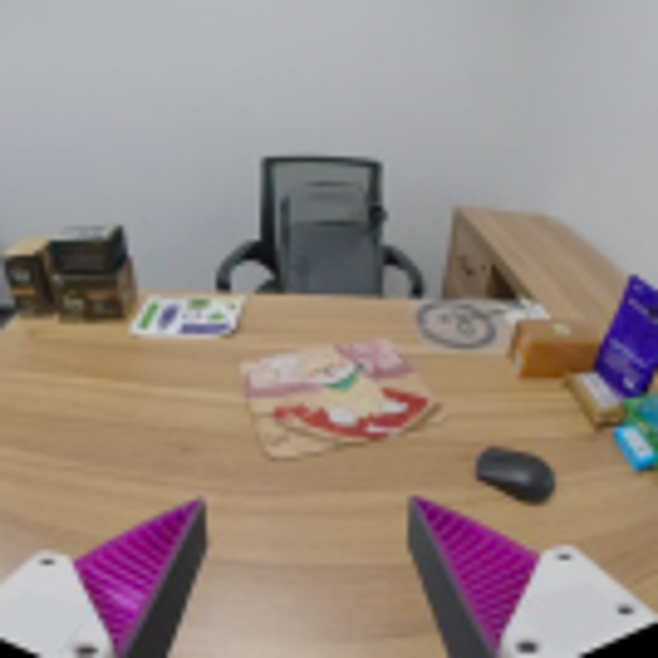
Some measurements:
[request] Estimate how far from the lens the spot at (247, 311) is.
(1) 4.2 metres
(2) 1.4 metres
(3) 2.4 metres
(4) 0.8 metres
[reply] (4)
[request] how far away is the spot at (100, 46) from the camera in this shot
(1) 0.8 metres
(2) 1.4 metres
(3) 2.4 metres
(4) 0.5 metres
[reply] (2)
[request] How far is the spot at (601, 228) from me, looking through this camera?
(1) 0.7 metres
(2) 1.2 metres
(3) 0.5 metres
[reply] (2)
